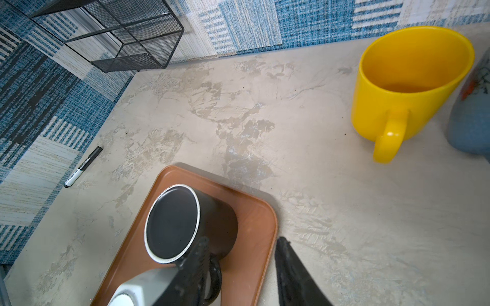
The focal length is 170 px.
- Name the horizontal side of the black mug seen at (x=187, y=216), as seen in the picture, where the gripper is.
- right
- Someone wants to drag the yellow mug seen at (x=417, y=62) to the black mug seen at (x=187, y=216). Do they drag it right or left in the picture?
- left
- Toward the yellow mug seen at (x=417, y=62), does the black mug seen at (x=187, y=216) need to move up or down in the image?
- up
